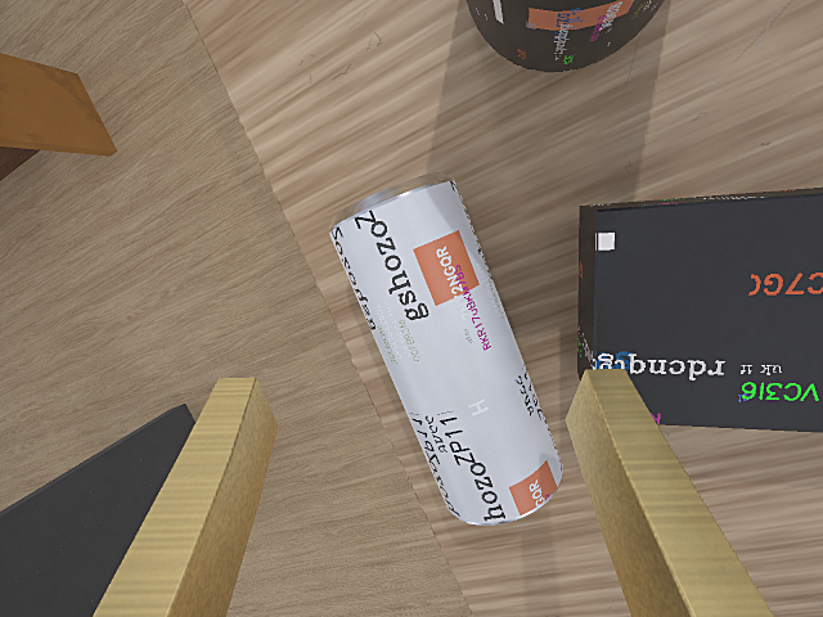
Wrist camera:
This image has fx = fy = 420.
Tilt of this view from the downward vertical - 21 degrees
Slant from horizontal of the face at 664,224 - 0 degrees
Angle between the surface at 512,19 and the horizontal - 90 degrees
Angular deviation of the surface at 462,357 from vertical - 67 degrees
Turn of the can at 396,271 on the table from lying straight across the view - 67 degrees
